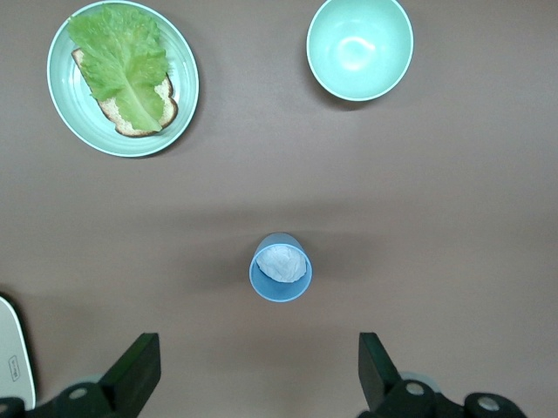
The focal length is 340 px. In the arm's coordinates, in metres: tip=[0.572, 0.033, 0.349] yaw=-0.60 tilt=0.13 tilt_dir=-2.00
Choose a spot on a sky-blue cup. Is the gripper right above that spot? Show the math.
Sky-blue cup: pixel (274, 291)
Going straight down, the gripper lands at: (269, 202)
Gap right in the image ≈ 0.005 m
Gap up in the image ≈ -0.110 m
Image right, in the arm's axes = (cos(yaw), sin(yaw)) = (cos(-0.60), sin(-0.60)) = (0.825, -0.565)
Image up, in the arm's axes = (-sin(yaw), cos(yaw)) = (0.565, 0.825)
Move = gap right × image right + gap up × image up = 0.005 × (0.825, -0.565) + (-0.110) × (0.565, 0.825) = (-0.058, -0.094) m
New position = tip + move = (0.572, 0.033) + (-0.058, -0.094) = (0.514, -0.061) m
Distance to move = √((-0.058)² + (-0.094)²) = 0.110 m
Lined up (within 0.02 m)? 0.110 ≥ 0.02, so no
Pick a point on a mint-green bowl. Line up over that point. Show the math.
Mint-green bowl: pixel (359, 41)
Going straight down, the gripper lands at: (269, 202)
Gap right in the image ≈ 0.131 m
Gap up in the image ≈ 0.225 m
Image right, in the arm's axes = (cos(yaw), sin(yaw)) = (cos(-0.60), sin(-0.60)) = (0.825, -0.565)
Image up, in the arm's axes = (-sin(yaw), cos(yaw)) = (0.565, 0.825)
Move = gap right × image right + gap up × image up = 0.131 × (0.825, -0.565) + 0.225 × (0.565, 0.825) = (0.235, 0.112) m
New position = tip + move = (0.572, 0.033) + (0.235, 0.112) = (0.807, 0.145) m
Distance to move = √(0.235² + 0.112²) = 0.260 m
Lined up already (within 0.02 m)? 0.260 ≥ 0.02, so no
